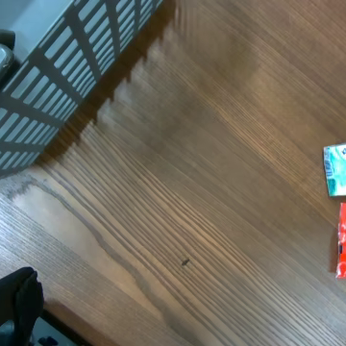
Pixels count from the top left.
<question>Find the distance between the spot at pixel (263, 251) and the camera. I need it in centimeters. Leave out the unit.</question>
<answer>44.5</answer>
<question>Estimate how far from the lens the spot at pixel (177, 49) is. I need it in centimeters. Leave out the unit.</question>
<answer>43.8</answer>
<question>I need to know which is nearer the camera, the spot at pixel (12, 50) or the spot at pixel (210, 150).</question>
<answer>spot at pixel (12, 50)</answer>
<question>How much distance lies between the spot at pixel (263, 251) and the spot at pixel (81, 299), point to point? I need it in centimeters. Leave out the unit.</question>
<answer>26.4</answer>
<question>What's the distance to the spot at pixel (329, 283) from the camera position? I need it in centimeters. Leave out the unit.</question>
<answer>45.0</answer>
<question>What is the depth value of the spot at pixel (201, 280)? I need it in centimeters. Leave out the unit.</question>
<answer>44.1</answer>
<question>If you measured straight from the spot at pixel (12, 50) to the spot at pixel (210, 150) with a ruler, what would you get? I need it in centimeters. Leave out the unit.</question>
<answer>29.1</answer>
